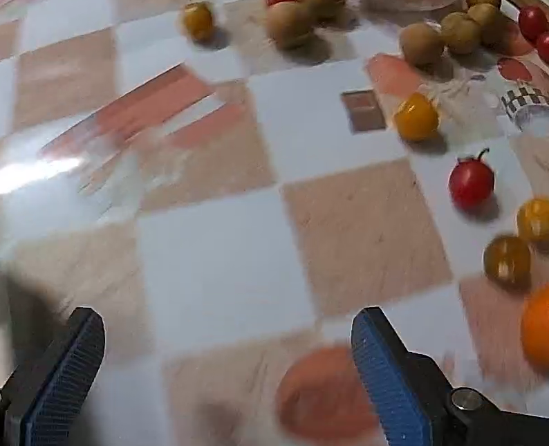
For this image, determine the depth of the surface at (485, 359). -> about 166 mm
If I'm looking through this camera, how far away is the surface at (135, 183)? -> about 187 mm
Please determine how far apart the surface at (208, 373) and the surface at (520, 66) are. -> about 253 mm
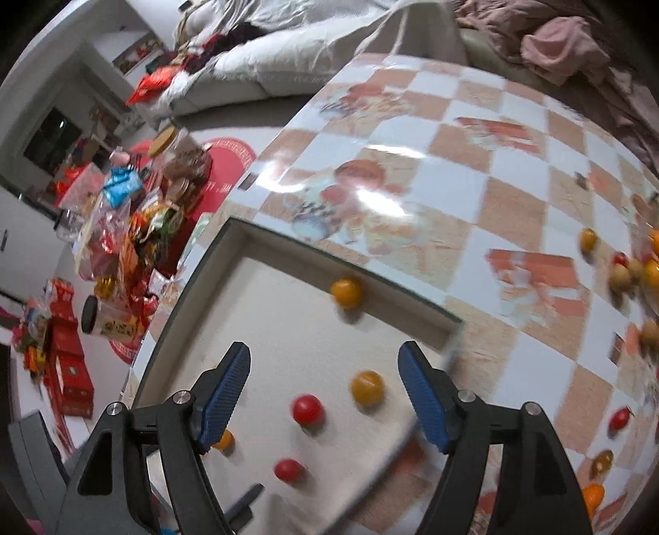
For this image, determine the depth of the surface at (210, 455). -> about 173 mm
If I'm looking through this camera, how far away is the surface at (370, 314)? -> about 180 mm
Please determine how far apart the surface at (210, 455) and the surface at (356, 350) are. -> about 168 mm
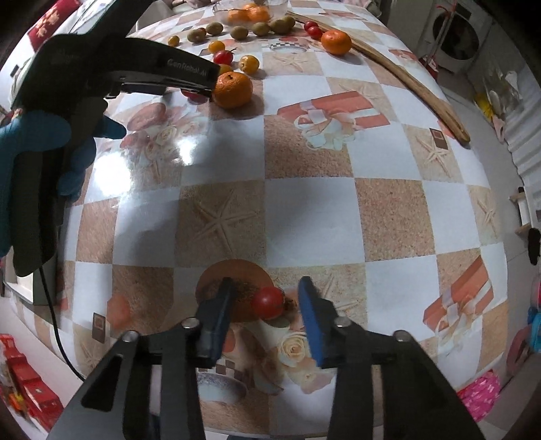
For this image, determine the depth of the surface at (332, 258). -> about 129 mm
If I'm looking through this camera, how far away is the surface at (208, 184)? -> about 148 mm
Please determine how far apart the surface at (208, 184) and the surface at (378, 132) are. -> about 151 mm
